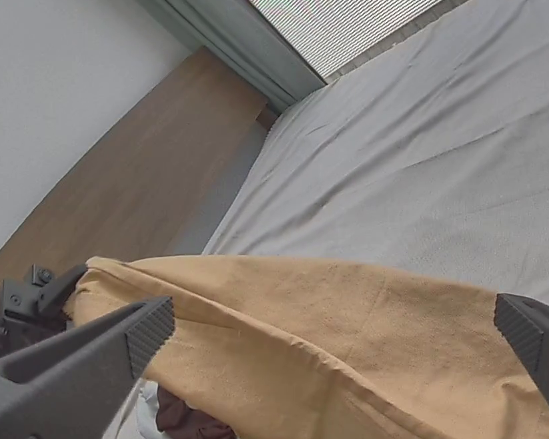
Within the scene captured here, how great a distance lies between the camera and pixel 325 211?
2.398 feet

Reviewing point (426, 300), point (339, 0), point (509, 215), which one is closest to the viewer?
point (426, 300)

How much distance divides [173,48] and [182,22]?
13.4cm

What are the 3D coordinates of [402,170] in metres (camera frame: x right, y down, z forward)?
(0.233, -0.084, 0.600)

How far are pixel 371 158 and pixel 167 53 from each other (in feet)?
3.663

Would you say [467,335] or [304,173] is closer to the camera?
[467,335]

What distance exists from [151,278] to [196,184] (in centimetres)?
96.1

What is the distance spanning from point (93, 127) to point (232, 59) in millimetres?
631

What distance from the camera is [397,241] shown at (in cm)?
51.3

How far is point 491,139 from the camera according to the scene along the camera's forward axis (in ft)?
1.499

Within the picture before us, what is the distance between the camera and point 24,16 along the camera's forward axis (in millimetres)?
1009

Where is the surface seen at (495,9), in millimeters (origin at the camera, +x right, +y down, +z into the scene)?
(563, -515, 652)

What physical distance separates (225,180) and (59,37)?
843mm

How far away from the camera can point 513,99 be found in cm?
45.6

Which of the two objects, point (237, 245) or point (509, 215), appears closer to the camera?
point (509, 215)

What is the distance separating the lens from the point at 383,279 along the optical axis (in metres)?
0.349

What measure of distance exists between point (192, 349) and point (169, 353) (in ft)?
0.066

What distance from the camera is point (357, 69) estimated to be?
3.824 feet

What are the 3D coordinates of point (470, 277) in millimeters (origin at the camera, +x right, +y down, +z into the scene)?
(228, 79, 378)

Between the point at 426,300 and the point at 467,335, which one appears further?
the point at 426,300

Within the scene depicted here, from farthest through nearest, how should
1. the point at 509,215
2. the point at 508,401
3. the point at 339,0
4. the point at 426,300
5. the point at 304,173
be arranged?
the point at 339,0 → the point at 304,173 → the point at 509,215 → the point at 426,300 → the point at 508,401

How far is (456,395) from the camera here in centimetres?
27.3

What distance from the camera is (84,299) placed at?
0.310 meters
